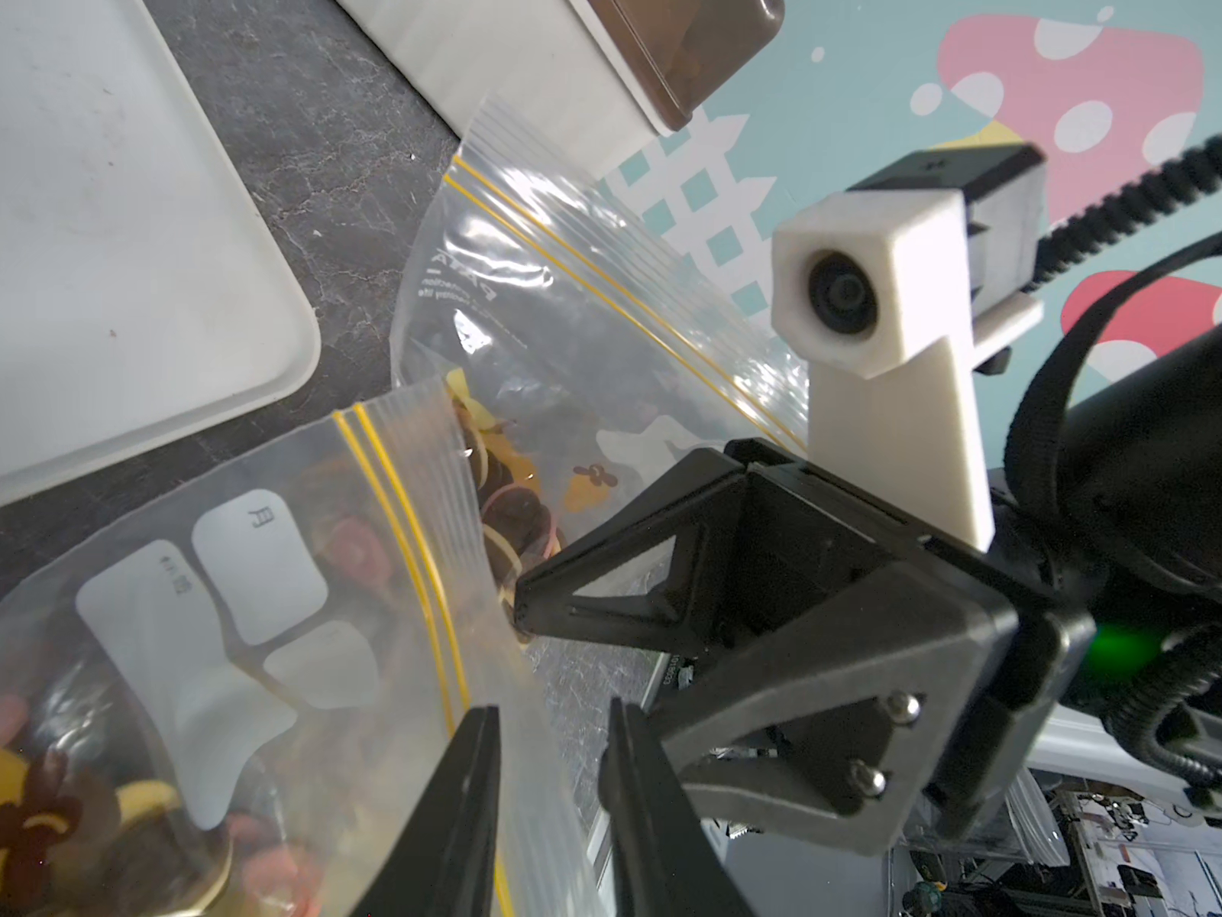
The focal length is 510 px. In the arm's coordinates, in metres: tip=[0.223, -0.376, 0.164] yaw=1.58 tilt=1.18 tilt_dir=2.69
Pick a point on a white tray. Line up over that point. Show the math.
White tray: pixel (61, 303)
Spot straight below the gripper: (244, 744)
Gap right in the image: about -0.097 m
Gap up in the image: about 0.128 m
Image right, in the arm's axes = (cos(yaw), sin(yaw)) = (cos(1.58), sin(1.58)) = (-0.009, 1.000)
Image up, in the arm's axes = (-sin(yaw), cos(yaw)) = (-1.000, -0.009)
Move = gap right * image right + gap up * image up = -0.097 * (-0.009, 1.000) + 0.128 * (-1.000, -0.009) = (-0.127, -0.098) m
Goal = tip + move = (0.223, -0.376) + (-0.127, -0.098) = (0.096, -0.474) m
Length of the move = sqrt((-0.127)^2 + (-0.098)^2) = 0.160 m
Lined up before moving (within 0.02 m)? 0.160 >= 0.02, so no
